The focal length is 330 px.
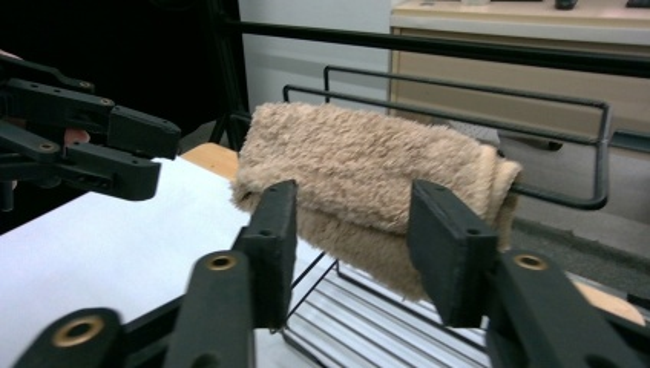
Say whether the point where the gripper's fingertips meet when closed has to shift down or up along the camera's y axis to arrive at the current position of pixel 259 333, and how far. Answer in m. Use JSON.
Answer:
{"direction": "down", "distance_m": 0.160}

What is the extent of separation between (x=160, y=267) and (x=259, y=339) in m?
0.188

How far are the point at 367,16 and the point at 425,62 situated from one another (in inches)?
11.70

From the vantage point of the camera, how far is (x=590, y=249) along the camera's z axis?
3.932ft

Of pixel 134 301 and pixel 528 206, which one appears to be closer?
pixel 134 301

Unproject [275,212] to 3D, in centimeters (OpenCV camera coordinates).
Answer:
(-1.3, 0.7, 8.5)

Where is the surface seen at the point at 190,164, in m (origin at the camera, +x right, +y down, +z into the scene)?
(-0.269, -0.038, 0.669)

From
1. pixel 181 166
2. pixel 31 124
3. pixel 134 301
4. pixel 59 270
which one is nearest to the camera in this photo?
pixel 31 124

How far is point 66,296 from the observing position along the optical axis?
0.423 metres

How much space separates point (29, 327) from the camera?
39.1 centimetres

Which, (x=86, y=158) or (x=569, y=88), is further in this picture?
(x=569, y=88)

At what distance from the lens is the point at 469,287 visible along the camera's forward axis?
0.069m

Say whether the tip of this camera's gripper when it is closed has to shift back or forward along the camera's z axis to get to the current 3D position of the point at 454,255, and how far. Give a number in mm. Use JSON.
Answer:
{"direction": "back", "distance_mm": 43}

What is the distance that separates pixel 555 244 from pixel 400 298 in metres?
1.141

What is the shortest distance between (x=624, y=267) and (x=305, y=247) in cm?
125.5

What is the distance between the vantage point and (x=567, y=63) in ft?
2.602

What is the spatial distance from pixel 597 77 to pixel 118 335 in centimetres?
138.2

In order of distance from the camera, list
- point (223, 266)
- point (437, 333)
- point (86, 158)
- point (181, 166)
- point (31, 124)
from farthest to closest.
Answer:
point (181, 166), point (437, 333), point (31, 124), point (86, 158), point (223, 266)

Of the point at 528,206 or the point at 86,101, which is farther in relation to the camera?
the point at 528,206

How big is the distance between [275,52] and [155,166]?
5.509 ft

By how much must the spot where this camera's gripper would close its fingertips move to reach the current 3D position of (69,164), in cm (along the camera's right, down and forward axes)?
(-13.1, -1.6, 4.6)

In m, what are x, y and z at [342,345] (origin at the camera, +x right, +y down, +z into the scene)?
(0.019, 0.171, 0.351)

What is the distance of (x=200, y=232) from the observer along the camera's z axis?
507mm

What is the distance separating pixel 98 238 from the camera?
19.99 inches

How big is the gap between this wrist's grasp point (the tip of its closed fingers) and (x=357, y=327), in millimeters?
297

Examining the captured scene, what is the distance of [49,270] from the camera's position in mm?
460

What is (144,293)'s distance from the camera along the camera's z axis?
42.1cm
